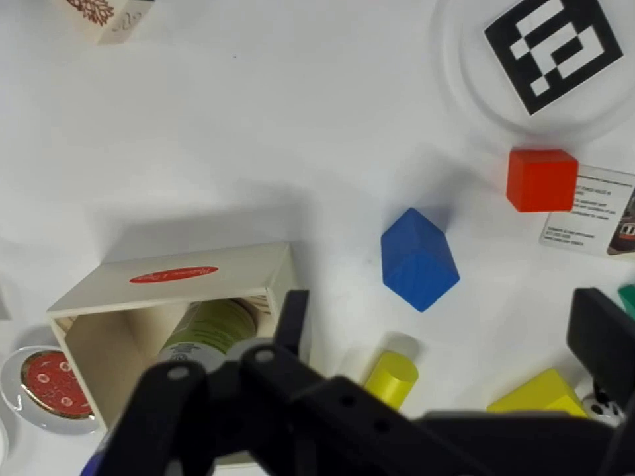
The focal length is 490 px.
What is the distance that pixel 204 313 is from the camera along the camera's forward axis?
0.324 m

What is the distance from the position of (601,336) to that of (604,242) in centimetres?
19.2

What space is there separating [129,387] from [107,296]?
10.3cm

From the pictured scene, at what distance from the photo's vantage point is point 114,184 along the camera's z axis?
0.321 metres

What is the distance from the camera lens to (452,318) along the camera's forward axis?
0.334 metres

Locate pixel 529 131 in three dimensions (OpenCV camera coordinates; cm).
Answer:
(12.3, -6.2, 27.4)

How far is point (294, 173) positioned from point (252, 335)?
4.70 inches

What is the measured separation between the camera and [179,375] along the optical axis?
10.6 cm

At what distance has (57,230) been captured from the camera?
34.0 cm

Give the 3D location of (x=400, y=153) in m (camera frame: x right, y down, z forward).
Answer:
(0.050, -0.051, 0.289)

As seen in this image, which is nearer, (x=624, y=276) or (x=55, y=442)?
(x=624, y=276)

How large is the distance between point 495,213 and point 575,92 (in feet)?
0.268

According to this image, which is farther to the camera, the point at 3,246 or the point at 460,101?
the point at 3,246

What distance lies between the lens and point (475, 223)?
30.2 centimetres

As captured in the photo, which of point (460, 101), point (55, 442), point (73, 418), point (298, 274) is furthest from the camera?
point (55, 442)

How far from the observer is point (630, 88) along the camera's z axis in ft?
0.847

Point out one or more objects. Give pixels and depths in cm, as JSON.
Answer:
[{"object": "blue block", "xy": [420, 260], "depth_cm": 25.3}, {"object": "photo card", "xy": [625, 215], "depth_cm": 28.7}, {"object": "red cube", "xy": [541, 179], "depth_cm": 25.5}, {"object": "wooden box", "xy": [254, 281], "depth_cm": 27.8}, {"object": "red oval label", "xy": [173, 275], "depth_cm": 30.4}]

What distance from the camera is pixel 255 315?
1.143 feet
